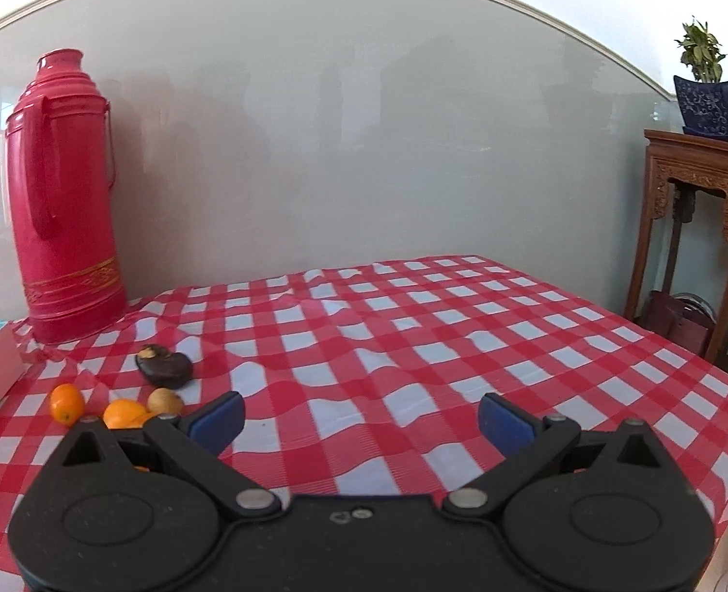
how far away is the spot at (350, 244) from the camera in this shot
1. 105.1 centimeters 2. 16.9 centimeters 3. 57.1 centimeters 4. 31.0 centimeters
3

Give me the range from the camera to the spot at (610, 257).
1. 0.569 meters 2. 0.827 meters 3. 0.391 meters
2

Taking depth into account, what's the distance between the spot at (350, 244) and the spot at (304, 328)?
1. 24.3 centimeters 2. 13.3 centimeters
1

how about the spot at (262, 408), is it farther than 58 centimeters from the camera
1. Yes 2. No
2

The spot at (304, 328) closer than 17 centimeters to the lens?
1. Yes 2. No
2

